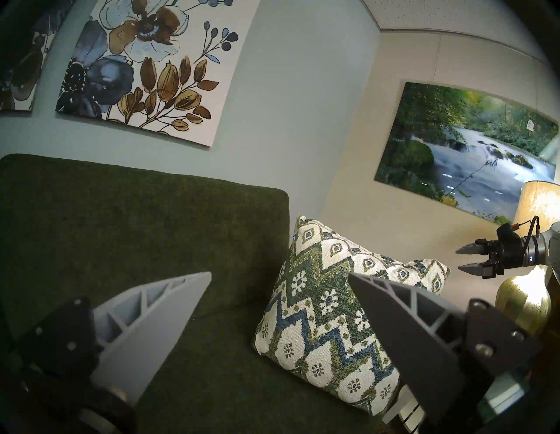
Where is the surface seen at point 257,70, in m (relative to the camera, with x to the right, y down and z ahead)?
(-0.105, -0.721, 0.966)

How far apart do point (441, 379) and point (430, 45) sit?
213.7 cm

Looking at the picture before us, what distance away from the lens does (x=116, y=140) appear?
68.7cm

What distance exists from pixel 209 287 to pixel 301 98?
115.7 centimetres

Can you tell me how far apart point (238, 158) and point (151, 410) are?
1036 mm

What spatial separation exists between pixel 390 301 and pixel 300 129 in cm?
138.1

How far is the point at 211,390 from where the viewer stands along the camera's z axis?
421 mm

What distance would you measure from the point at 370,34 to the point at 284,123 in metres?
1.146

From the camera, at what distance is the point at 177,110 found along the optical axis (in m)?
0.779

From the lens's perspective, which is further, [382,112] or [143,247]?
[382,112]

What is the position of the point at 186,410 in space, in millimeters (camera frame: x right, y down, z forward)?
(-188, 389, 356)

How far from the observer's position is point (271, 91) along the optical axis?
1.071 metres

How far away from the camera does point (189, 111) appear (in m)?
0.813

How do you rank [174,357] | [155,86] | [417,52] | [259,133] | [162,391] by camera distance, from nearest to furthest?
[162,391] < [174,357] < [155,86] < [259,133] < [417,52]

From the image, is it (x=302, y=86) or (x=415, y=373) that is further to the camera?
(x=302, y=86)

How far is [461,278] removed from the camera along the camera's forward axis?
1228 millimetres

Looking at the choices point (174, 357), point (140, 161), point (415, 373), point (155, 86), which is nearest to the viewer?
point (415, 373)

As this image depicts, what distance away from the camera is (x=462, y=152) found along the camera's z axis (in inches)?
47.77

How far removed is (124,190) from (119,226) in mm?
92

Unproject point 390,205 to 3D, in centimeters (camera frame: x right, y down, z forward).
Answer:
(83.1, -9.2, 154.4)

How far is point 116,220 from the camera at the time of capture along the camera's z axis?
460 millimetres

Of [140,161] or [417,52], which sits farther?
[417,52]

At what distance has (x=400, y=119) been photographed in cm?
147.6
